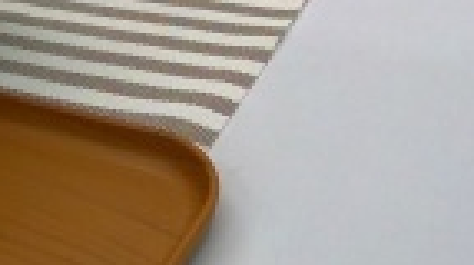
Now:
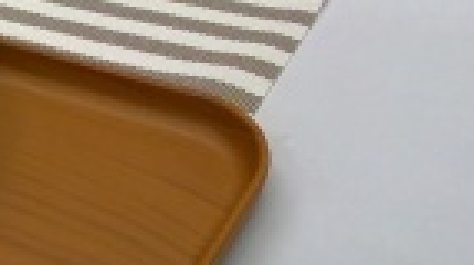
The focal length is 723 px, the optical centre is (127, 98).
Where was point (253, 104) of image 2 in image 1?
[210, 138]
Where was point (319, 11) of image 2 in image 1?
[276, 47]
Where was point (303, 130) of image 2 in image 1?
[255, 161]
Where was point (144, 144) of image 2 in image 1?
[104, 179]
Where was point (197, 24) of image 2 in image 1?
[159, 64]
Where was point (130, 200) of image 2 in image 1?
[90, 232]
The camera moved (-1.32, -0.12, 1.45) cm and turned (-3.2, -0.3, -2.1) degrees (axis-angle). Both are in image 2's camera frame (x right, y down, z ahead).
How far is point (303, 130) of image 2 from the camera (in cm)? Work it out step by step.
Match in image 1: (255, 161)
Lens distortion: small
With the camera's turn undone = (255, 161) rotated by (3.2, 0.3, 2.1) degrees = (257, 125)
Disparity in x = 257 - 303 = -46 px
Pixels from centre = 257 - 127 = 130 px
Depth = (focal length · move right - pixels from centre · move ahead) / disparity = (723 · (-1.32) - 130 · 1.45) / (-46) = (-954.36 - 188.5) / (-46) = -1142.86 / (-46) = 24.8 cm
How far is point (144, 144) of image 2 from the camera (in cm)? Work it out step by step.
Match in image 1: (104, 179)
Lens distortion: small
With the camera's turn undone = (104, 179) rotated by (3.2, 0.3, 2.1) degrees = (106, 138)
Disparity in x = 106 - 144 = -38 px
Pixels from centre = 106 - 127 = -21 px
Depth = (focal length · move right - pixels from centre · move ahead) / disparity = (723 · (-1.32) - (-21) · 1.45) / (-38) = (-954.36 - (-30.45)) / (-38) = -923.91 / (-38) = 24.3 cm
